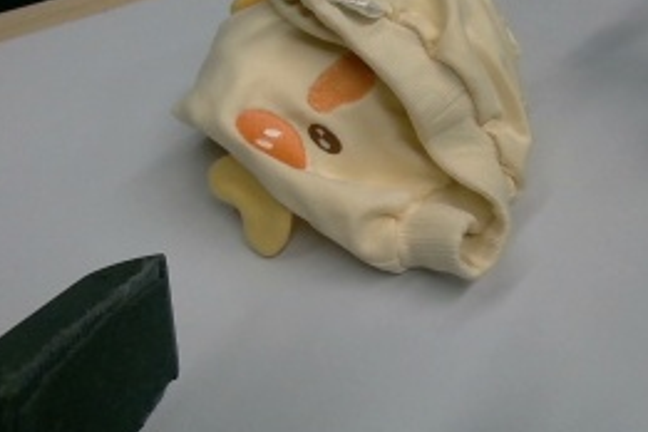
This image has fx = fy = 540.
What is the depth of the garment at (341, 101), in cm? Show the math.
True span ≈ 14.6 cm
Endpoints: (196, 81), (530, 127)
Span in pixels = sqrt((530 - 196)^2 + (127 - 81)^2) = 337 px
Distance = focal length * true span / span in pixels = 540 * 14.6 / 337 = 23.4 cm
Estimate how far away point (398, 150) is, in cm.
23.1
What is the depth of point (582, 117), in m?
0.323
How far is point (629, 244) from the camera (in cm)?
24.7
